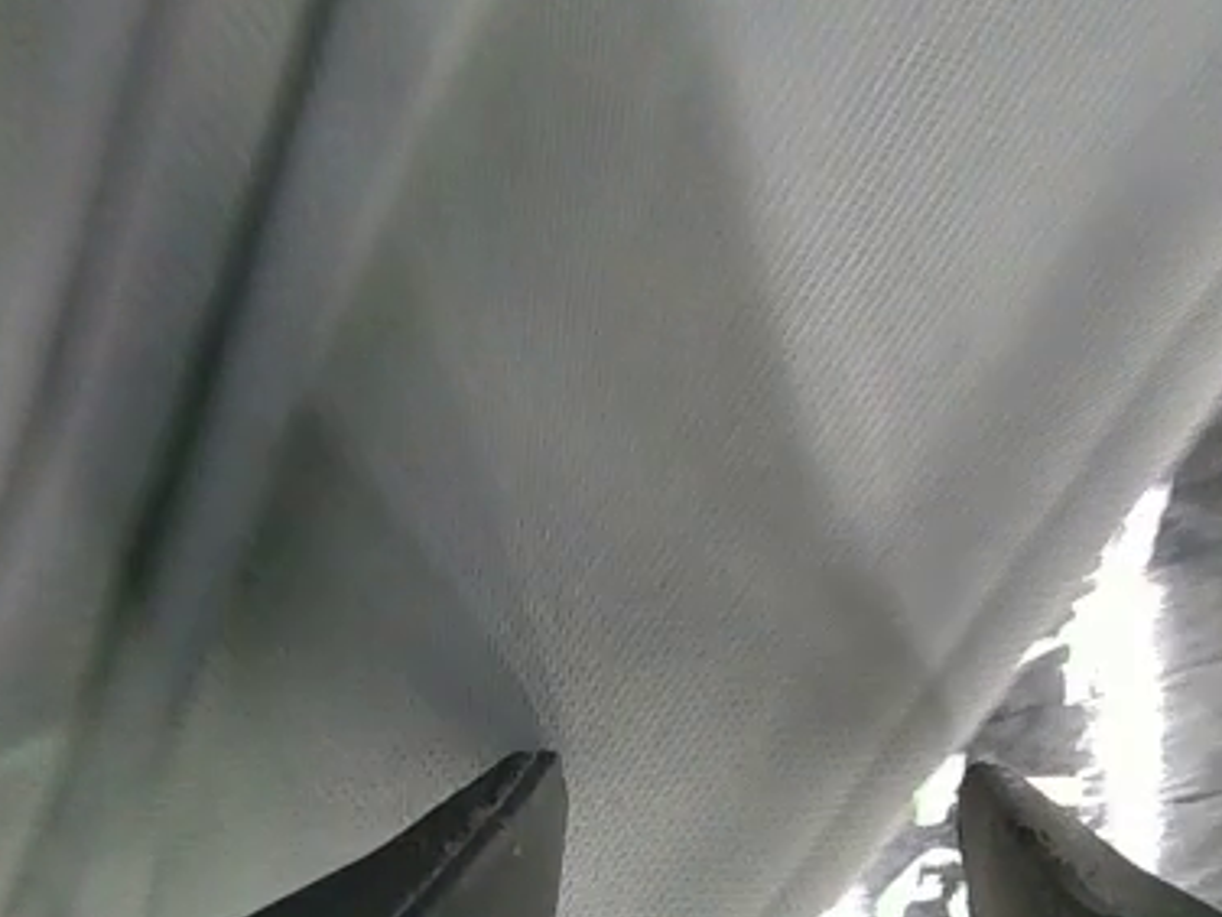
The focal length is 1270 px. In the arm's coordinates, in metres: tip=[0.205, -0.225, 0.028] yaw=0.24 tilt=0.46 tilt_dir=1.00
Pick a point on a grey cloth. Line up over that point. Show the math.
Grey cloth: at (622, 336)
Where the gripper would land: (728, 740)
Error right in the image ≈ -0.011 m
Error up in the image ≈ 0.052 m
Image right, in the arm's axes = (cos(yaw), sin(yaw)) = (cos(0.24), sin(0.24)) = (0.971, 0.238)
Image up, in the arm's axes = (-sin(yaw), cos(yaw)) = (-0.238, 0.971)
Move = error right · image right + error up · image up = -0.011 · (0.971, 0.238) + 0.052 · (-0.238, 0.971) = (-0.023, 0.048) m
Target = tip + move = (0.205, -0.225) + (-0.023, 0.048) = (0.182, -0.177) m
Distance to move = √((-0.023)² + 0.048²) = 0.053 m
Lined up before moving (within 0.02 m)? 0.053 ≥ 0.02, so no
